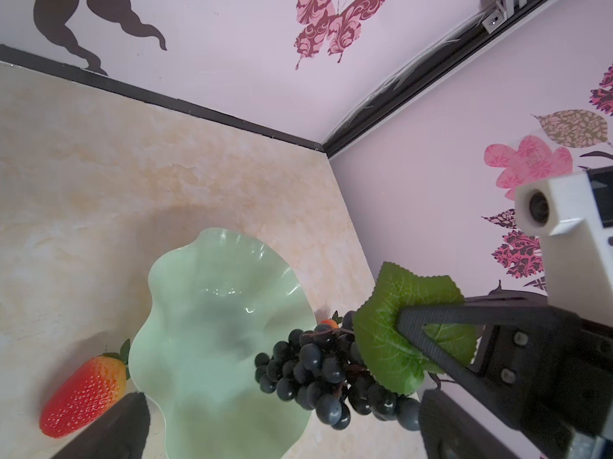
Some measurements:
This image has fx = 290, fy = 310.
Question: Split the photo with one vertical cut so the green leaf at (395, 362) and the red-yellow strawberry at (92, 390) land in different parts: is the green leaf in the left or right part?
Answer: right

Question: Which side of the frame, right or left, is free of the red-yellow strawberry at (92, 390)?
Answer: right

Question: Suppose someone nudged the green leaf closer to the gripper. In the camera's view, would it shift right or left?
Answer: left

